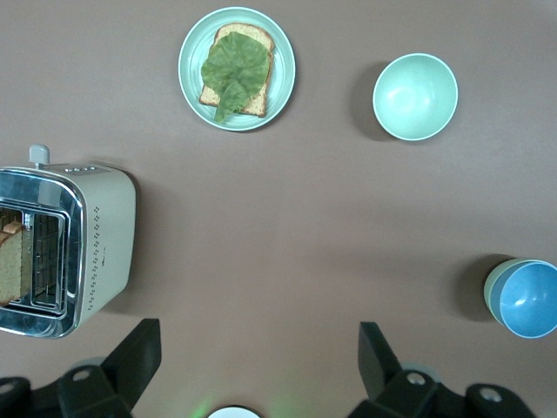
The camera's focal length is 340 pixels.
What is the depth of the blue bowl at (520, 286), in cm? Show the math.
Actual span ≈ 13.5 cm
Edges: (520, 259), (520, 336)
Span in pixels = 336 − 259 = 77 px
Depth = focal length × actual span ÷ span in pixels = 340 × 13.5 ÷ 77 = 59.6 cm
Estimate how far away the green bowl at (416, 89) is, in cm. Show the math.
Actual span ≈ 13.7 cm
Edges: (415, 53), (415, 140)
Span in pixels = 140 − 53 = 87 px
Depth = focal length × actual span ÷ span in pixels = 340 × 13.7 ÷ 87 = 53.5 cm
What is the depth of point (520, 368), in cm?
67.3
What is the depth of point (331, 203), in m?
0.627
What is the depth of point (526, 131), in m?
0.592
